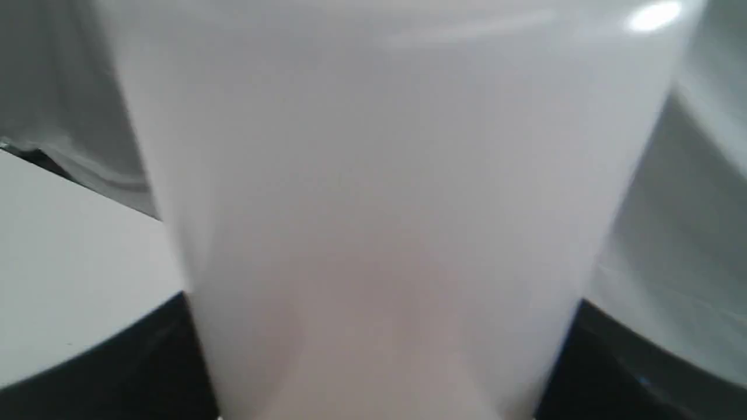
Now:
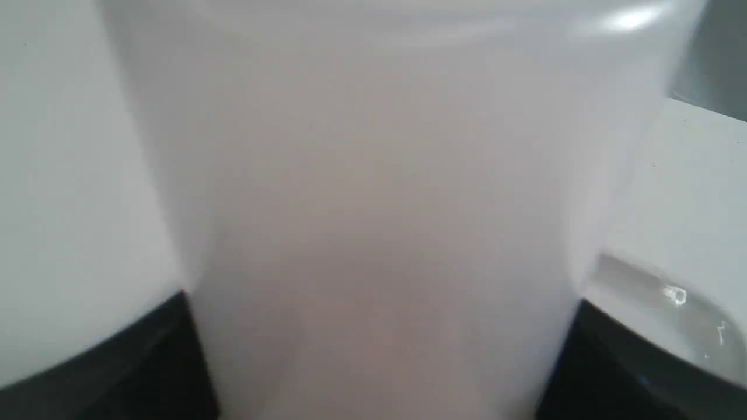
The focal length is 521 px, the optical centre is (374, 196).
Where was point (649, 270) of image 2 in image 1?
out of view
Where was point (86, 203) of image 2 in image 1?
out of view
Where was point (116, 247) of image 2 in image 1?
out of view
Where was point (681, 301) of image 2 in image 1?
out of view
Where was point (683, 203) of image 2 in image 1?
out of view
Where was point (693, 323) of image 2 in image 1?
out of view
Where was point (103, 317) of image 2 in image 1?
out of view
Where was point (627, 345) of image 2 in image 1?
on the gripper
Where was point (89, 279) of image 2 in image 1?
out of view
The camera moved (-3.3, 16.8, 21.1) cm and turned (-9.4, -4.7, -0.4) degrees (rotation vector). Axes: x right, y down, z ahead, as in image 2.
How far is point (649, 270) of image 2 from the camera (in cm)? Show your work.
Same point in image 1: out of view, so can't triangulate
Estimated depth ≈ 24.5 cm
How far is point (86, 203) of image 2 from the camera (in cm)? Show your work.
Same point in image 1: out of view, so can't triangulate
Estimated depth ≈ 22.8 cm
